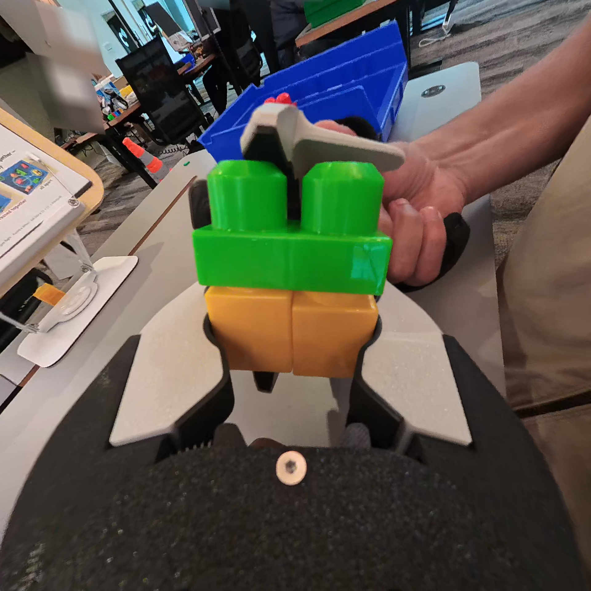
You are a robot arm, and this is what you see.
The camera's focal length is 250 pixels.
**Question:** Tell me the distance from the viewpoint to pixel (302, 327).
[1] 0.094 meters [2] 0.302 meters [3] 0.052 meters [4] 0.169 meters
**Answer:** 1

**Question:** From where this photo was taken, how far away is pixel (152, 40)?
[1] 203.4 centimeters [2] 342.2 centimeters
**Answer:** 1

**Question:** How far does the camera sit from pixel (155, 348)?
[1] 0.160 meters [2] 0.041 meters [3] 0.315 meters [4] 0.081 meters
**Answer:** 4

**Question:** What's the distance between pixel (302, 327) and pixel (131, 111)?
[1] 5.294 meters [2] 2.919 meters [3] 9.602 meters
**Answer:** 2

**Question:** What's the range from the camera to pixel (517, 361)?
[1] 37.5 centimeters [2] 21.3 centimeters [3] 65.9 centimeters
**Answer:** 2

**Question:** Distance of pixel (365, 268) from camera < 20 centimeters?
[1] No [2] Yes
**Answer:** 2

